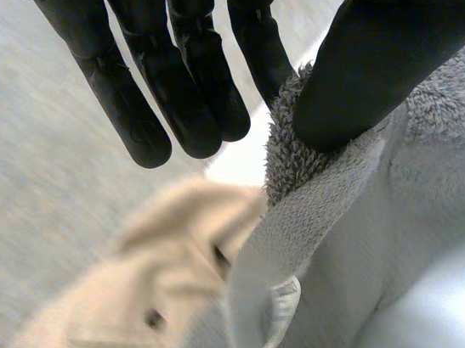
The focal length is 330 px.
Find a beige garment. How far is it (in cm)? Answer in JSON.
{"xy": [127, 311], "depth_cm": 31.0}
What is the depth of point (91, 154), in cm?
65.6
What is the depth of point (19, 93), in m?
0.598
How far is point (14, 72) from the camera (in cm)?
59.2
